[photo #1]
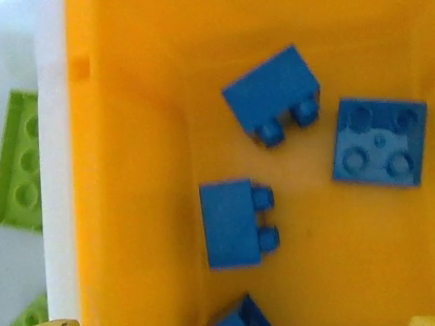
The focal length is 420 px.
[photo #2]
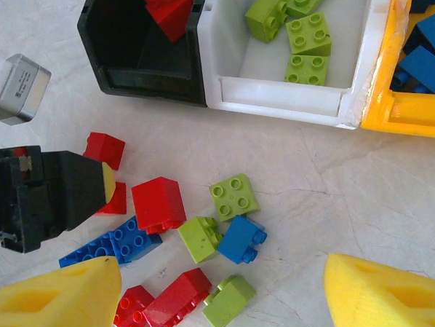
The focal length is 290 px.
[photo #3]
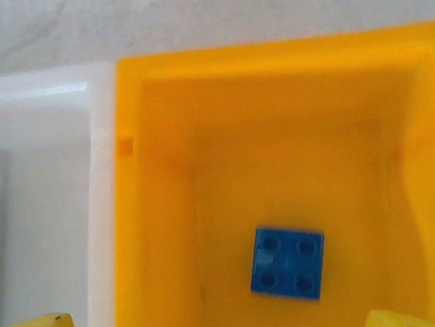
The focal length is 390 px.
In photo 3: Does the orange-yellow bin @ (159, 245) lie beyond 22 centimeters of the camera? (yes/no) No
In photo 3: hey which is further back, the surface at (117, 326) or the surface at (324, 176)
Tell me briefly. The surface at (324, 176) is deeper.
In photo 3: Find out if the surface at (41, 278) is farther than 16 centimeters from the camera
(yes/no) Yes
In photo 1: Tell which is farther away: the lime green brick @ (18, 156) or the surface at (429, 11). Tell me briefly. My answer is the lime green brick @ (18, 156).
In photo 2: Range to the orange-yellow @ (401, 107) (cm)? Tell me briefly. Around 18.3 centimeters.
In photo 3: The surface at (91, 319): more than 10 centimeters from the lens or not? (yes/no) Yes
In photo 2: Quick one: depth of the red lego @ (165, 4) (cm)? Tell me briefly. 27.9 centimeters or so.
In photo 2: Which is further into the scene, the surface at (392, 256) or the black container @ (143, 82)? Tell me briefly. I think the black container @ (143, 82).
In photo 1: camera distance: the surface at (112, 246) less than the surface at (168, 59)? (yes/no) Yes
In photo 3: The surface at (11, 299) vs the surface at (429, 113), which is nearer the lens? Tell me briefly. That's the surface at (429, 113).
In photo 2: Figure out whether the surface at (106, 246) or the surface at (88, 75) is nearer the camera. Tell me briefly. the surface at (106, 246)
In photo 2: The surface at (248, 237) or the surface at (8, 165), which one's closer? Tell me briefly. the surface at (8, 165)
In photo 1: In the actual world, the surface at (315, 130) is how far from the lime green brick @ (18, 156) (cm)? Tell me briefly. They're about 13.7 centimeters apart.
